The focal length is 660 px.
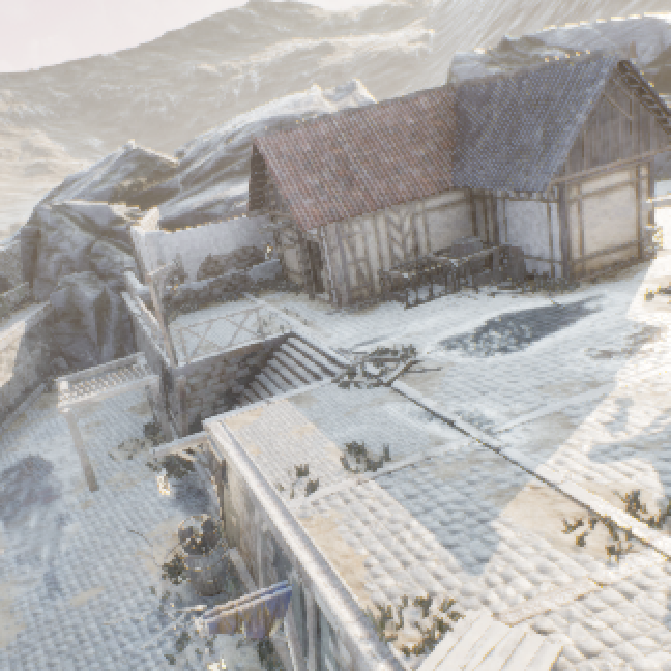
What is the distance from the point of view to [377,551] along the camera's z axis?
10391 millimetres

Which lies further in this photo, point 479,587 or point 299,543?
point 299,543

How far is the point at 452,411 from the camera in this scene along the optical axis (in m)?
14.4

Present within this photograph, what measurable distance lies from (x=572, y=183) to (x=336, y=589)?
1434 cm

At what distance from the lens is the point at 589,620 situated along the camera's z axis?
866cm

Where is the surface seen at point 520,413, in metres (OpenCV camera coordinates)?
(3.56, 1.56, 13.91)

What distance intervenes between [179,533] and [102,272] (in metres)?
20.1

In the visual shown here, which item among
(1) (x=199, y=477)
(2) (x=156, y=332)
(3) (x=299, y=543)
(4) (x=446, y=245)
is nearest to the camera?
(3) (x=299, y=543)

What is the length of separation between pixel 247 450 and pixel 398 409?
348 centimetres

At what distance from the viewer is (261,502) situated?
1202 cm

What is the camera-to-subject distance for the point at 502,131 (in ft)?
71.6

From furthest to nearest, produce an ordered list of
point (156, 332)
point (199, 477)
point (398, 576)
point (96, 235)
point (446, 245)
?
point (96, 235) → point (446, 245) → point (156, 332) → point (199, 477) → point (398, 576)

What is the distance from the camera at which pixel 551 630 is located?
8559 millimetres

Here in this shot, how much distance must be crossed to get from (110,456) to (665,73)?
30.8 m

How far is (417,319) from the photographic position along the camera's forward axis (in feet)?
66.4

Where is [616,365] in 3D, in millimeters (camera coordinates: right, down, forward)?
(5802, 665, 15256)

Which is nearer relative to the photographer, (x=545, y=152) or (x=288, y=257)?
(x=545, y=152)

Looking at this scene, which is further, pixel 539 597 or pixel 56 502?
pixel 56 502

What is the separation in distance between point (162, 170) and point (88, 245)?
10.6m

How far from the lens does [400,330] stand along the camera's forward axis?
1964 centimetres

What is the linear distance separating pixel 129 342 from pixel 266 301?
33.1 ft

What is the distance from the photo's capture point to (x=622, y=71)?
769 inches

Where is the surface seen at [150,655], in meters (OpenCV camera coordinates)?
(-3.91, 6.73, 13.24)
